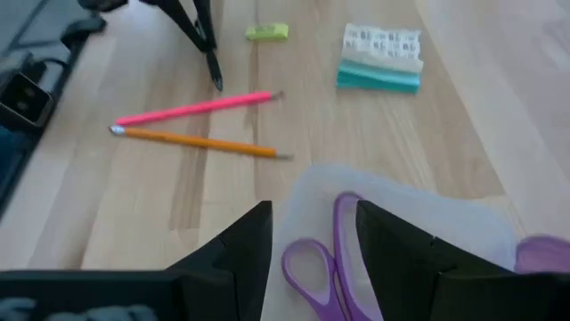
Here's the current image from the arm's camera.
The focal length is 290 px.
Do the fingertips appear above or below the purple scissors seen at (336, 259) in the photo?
above

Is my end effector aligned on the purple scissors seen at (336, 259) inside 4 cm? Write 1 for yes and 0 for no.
0

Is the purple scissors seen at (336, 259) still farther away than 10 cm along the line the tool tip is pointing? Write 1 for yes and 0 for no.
0

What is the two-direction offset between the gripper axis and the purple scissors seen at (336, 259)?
right: 2.3 cm and down: 7.7 cm

